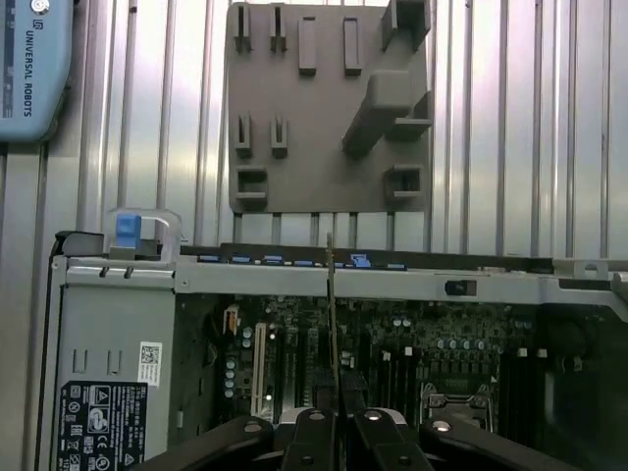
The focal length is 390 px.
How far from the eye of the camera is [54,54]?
14.05 inches

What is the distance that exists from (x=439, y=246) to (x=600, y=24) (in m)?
0.312

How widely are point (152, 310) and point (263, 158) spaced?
212 millimetres

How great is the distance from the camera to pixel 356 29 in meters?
0.398

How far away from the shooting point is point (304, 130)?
0.399 m

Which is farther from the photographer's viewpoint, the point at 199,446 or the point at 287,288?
the point at 287,288

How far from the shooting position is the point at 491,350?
39.0cm

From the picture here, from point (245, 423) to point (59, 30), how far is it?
41.3 centimetres

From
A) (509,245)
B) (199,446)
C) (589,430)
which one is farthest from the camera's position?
(509,245)

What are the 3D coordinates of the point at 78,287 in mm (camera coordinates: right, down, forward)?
(-138, 28, 228)

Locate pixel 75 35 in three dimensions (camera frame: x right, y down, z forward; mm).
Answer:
(-244, -211, 395)

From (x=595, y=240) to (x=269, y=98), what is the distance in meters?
0.382

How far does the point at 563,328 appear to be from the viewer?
366 millimetres

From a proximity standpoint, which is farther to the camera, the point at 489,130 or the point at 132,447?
the point at 489,130

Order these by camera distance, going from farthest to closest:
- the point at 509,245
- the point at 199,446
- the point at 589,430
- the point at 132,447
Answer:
the point at 509,245
the point at 589,430
the point at 132,447
the point at 199,446

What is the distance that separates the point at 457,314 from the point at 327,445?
32.6cm

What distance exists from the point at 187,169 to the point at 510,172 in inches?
13.50

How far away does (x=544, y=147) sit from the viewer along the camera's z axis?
0.421 metres

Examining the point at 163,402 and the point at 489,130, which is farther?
the point at 489,130

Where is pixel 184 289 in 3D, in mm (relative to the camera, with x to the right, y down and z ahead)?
(-75, 29, 228)

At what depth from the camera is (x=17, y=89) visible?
1.164ft

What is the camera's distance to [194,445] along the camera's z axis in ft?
0.313

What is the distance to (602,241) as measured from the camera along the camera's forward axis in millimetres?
420
